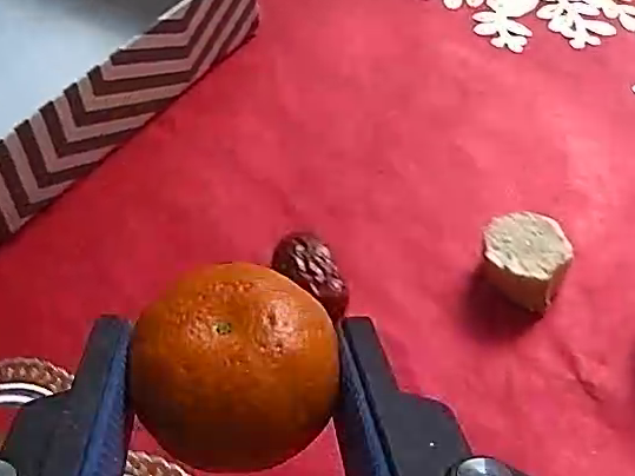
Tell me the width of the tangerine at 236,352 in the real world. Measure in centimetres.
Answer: Approximately 3.2 cm
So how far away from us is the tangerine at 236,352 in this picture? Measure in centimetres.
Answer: Approximately 10.2 cm
